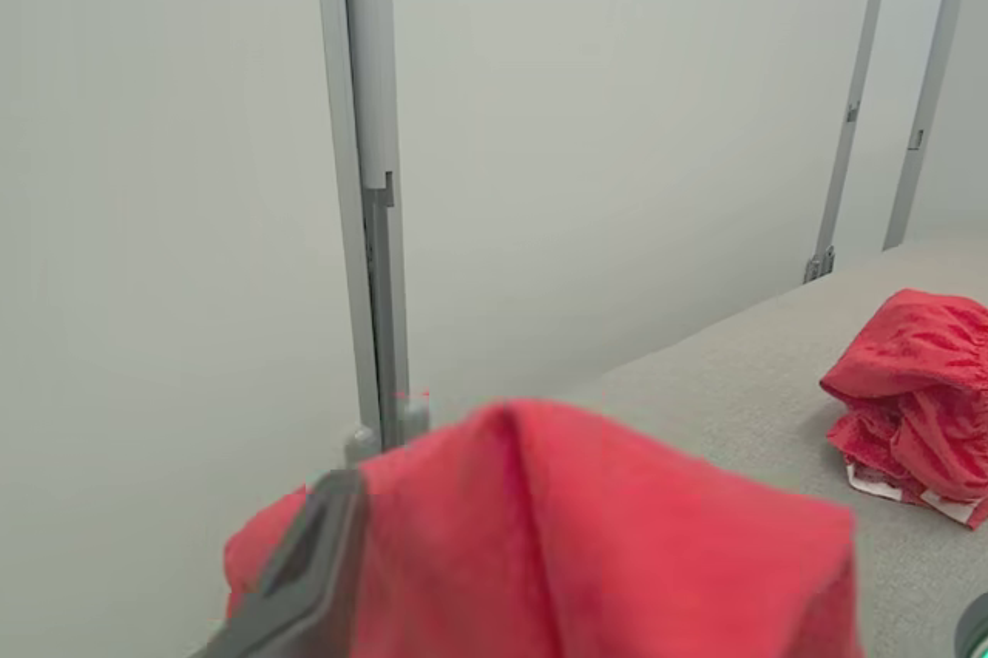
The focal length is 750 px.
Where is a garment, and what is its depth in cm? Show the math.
Pixel: (939, 377)
Edges: (903, 499), (972, 300)
Apparent size = √((972 - 903)² + (499 - 300)²) = 211 px
Physical size ≈ 13.3 cm
Distance from the camera = focal length · physical size / apparent size = 750 · 13.3 / 211 = 47.3 cm
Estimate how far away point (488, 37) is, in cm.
74.8
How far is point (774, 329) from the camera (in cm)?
73.4
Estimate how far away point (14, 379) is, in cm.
53.8
